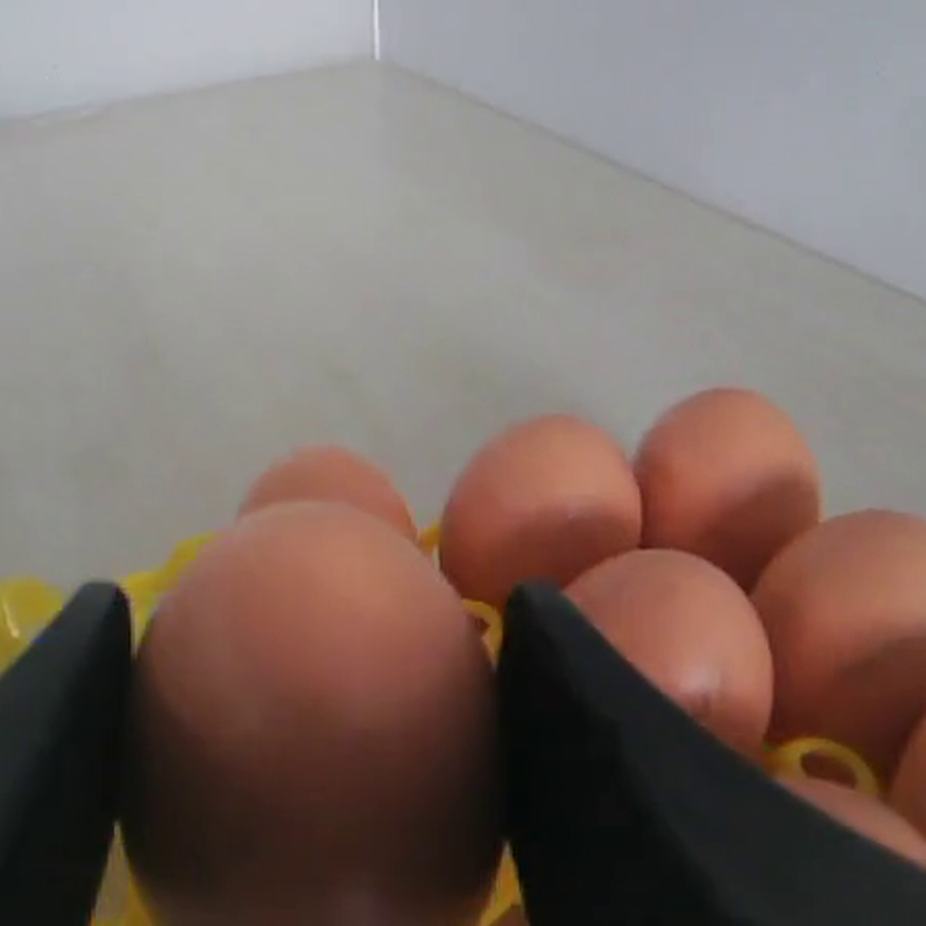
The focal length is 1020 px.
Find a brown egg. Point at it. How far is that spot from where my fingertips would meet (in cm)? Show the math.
Where the fingertips would meet: pixel (320, 655), depth ≈ 12.0 cm
Brown egg: pixel (312, 769), depth ≈ 9.2 cm
Ahead = object depth − fingertip depth = 9.2 − 12.0 = -2.8 cm
Right of the fingertips ≈ -0.1 cm
Down from the fingertips ≈ 0.3 cm
Straight-line distance = √(ahead² + right² + down²) = √((-2.8)² + (-0.1)² + 0.3²) = 2.8 cm
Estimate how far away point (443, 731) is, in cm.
9.7
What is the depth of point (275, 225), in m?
0.528
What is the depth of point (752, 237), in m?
0.481
